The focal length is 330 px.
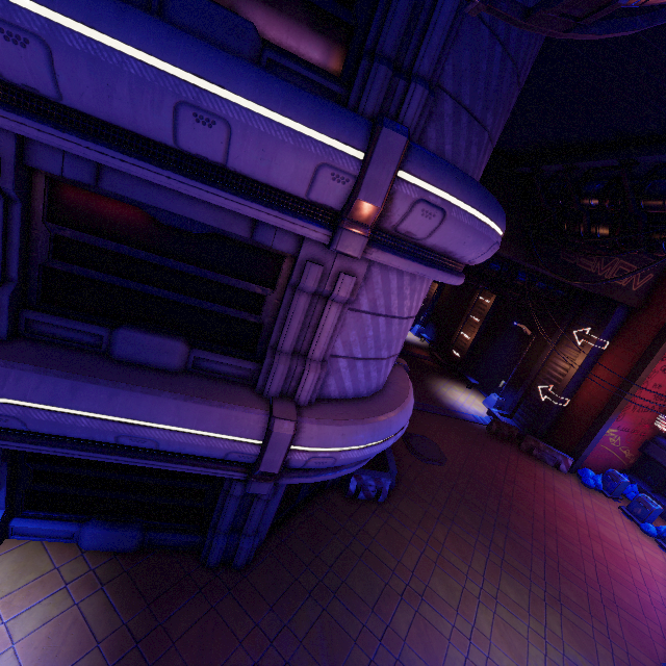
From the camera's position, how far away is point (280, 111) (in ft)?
12.9

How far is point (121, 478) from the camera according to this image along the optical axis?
6926mm

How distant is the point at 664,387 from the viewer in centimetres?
1733

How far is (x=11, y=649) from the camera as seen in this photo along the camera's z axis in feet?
17.9

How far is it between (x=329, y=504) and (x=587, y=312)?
60.2ft

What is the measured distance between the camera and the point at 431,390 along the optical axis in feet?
73.2

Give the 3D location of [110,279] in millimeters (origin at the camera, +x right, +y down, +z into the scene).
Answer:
(-3623, -874, 5430)

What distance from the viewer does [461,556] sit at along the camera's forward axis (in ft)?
34.4

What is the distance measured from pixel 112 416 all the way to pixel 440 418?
17166 millimetres

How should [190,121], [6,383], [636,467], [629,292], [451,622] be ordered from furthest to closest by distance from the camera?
1. [636,467]
2. [629,292]
3. [451,622]
4. [6,383]
5. [190,121]

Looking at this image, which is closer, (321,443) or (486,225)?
(486,225)

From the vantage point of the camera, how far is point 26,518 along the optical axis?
22.5 ft

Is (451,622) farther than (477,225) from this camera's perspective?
Yes

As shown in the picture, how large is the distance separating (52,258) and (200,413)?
10.9 feet

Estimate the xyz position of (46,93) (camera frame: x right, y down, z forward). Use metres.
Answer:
(-3.20, -2.67, 3.71)

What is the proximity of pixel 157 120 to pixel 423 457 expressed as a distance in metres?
14.6

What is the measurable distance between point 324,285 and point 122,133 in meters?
3.34

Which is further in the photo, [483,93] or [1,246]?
[483,93]

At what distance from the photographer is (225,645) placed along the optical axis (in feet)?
21.2

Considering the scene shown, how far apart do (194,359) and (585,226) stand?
13.8 m

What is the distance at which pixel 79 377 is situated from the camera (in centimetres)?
499

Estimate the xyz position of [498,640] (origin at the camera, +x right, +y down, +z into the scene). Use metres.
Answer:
(4.21, 7.81, 8.45)

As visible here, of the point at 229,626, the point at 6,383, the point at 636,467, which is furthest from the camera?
the point at 636,467
